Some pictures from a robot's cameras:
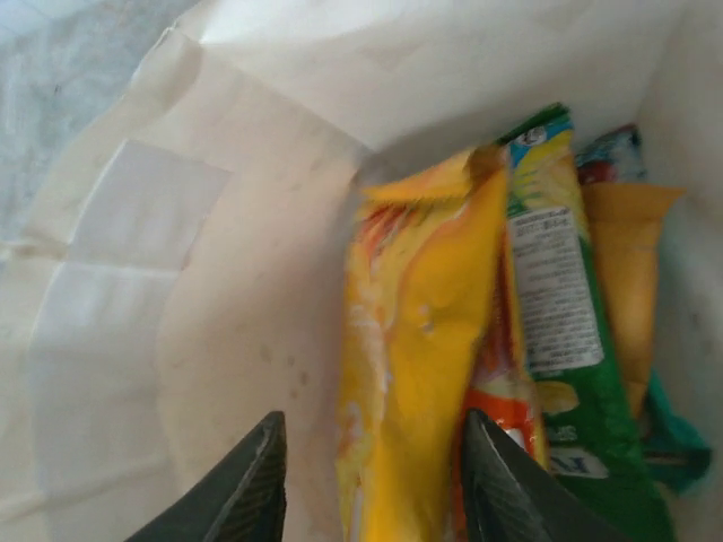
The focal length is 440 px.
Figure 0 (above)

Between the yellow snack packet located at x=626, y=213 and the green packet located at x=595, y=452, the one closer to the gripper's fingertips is the green packet.
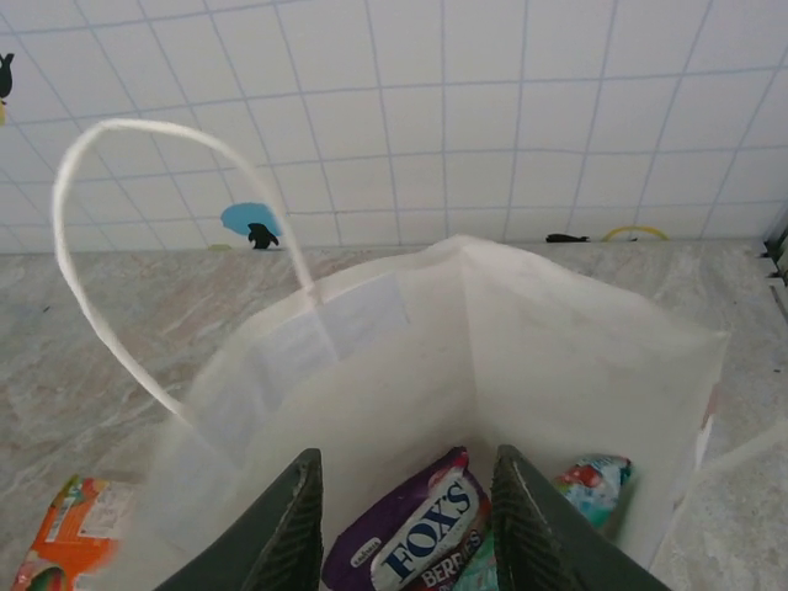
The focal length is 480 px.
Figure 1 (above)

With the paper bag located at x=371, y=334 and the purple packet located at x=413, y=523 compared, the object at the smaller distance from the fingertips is the paper bag.
